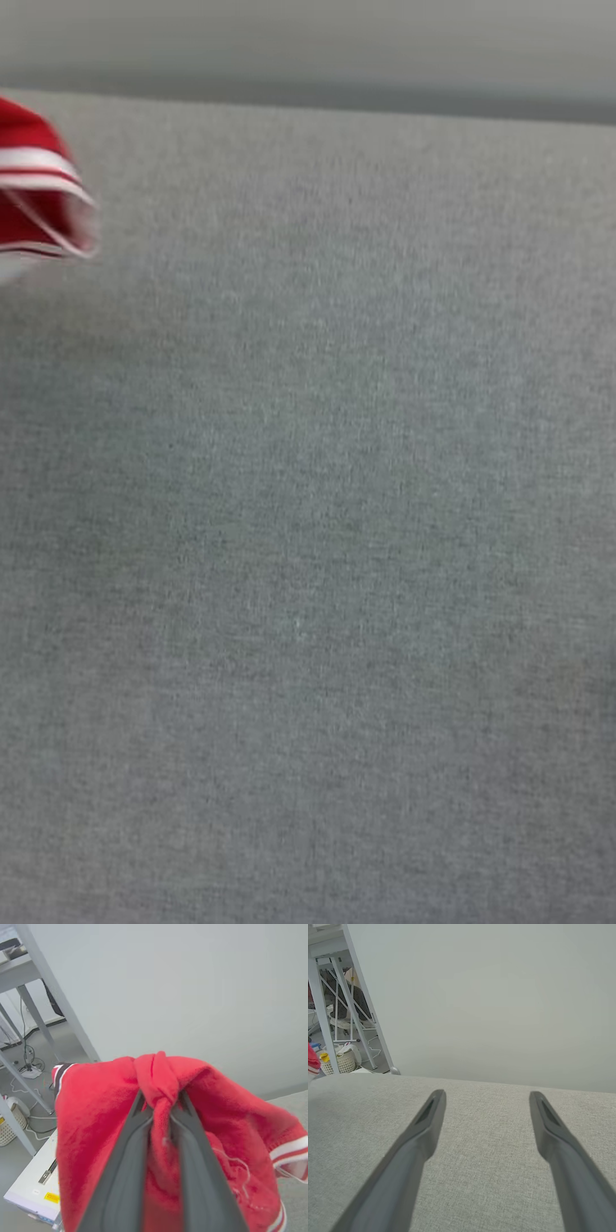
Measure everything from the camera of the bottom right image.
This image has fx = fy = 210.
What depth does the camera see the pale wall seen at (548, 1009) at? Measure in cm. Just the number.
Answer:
45.7
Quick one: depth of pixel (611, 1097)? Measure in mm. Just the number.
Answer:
290
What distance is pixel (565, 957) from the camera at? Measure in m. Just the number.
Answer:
0.396
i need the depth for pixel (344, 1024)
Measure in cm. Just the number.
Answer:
219.8
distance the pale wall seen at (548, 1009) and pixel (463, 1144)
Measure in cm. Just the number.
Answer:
36.5
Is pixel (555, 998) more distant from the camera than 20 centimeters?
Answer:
Yep.
